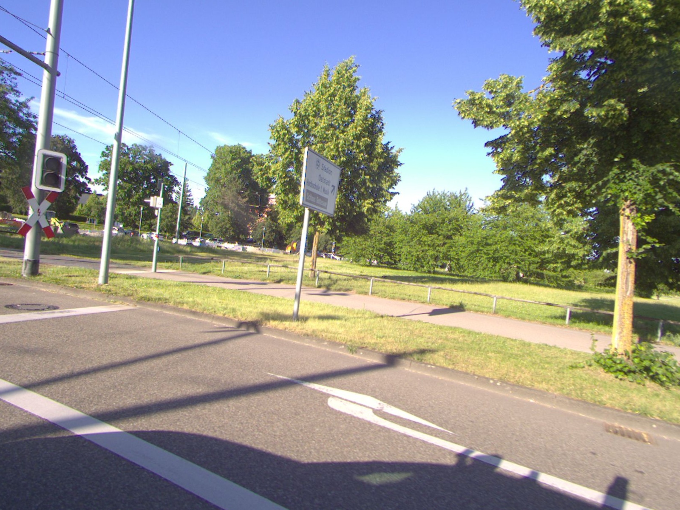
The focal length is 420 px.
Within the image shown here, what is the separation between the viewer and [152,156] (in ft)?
251

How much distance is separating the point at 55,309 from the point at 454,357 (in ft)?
23.6

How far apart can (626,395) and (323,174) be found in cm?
649

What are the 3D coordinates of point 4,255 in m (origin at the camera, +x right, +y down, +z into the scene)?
(-13.61, 0.01, 16.90)

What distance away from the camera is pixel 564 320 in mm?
14692

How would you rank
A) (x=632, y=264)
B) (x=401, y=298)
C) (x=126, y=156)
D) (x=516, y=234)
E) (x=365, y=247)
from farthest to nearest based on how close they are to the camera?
(x=126, y=156) > (x=365, y=247) > (x=516, y=234) > (x=401, y=298) > (x=632, y=264)

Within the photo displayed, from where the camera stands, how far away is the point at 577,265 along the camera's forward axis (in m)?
13.8

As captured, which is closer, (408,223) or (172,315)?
(172,315)

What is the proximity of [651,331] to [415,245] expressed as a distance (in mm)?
33930

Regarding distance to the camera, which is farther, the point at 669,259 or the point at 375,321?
the point at 669,259

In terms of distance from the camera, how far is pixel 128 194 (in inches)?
2814

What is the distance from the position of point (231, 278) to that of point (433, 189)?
3357 centimetres

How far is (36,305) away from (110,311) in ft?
3.98

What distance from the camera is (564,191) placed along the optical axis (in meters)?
8.59

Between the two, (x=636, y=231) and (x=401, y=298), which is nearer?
(x=636, y=231)

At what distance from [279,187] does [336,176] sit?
911cm

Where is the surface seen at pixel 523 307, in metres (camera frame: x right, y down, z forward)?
(7.39, 2.02, 16.88)

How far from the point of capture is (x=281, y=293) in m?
14.0

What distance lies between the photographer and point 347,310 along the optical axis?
37.5ft

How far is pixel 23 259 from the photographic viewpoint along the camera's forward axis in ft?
52.2

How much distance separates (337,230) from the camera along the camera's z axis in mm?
20281

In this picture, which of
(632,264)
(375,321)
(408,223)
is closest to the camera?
(632,264)

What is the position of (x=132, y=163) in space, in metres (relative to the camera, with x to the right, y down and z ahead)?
(-36.35, -15.38, 73.65)
